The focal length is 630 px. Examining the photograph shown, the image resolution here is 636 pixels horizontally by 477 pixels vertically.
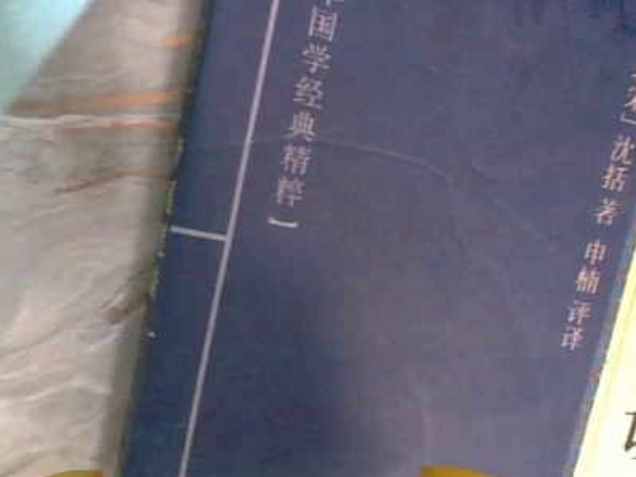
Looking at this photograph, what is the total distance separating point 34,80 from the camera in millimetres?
91

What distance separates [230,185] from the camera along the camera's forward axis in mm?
102

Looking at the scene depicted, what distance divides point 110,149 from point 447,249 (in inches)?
2.46

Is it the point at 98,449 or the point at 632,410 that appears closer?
the point at 98,449

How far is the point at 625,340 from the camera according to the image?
0.447 feet

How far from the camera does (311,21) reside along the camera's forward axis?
10.5 centimetres

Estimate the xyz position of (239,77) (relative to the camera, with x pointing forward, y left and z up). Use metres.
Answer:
(0.101, 0.013, 0.026)

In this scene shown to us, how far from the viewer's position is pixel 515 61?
12.0cm

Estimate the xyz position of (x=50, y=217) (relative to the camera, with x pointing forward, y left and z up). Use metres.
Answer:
(0.094, 0.042, 0.003)

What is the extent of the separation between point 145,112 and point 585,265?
9.0cm

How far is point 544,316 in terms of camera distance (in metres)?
0.128

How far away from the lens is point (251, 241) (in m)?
0.105

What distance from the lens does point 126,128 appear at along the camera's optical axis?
0.319 feet

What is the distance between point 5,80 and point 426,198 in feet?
0.239

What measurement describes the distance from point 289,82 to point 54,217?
4.4cm

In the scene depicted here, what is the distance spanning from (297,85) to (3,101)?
46 mm

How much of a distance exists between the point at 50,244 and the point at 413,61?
6.9 cm

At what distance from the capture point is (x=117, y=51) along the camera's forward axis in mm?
96

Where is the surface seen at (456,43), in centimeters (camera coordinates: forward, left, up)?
(11.5, -2.4, 3.4)

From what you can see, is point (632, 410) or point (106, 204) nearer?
point (106, 204)

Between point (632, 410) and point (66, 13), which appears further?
point (632, 410)
